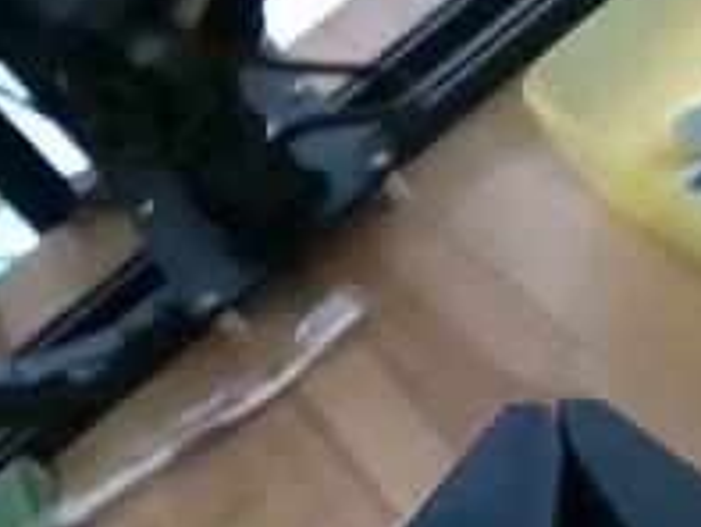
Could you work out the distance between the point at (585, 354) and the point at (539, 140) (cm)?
Roughly 13.9 centimeters.
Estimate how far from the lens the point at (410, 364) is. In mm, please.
That's 503 millimeters.
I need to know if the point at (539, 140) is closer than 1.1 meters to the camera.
yep
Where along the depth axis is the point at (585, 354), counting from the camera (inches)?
Approximately 18.0 inches.
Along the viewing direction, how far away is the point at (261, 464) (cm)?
Roughly 51.0 centimeters from the viewpoint.
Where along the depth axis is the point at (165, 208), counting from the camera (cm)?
About 63.3 centimeters.
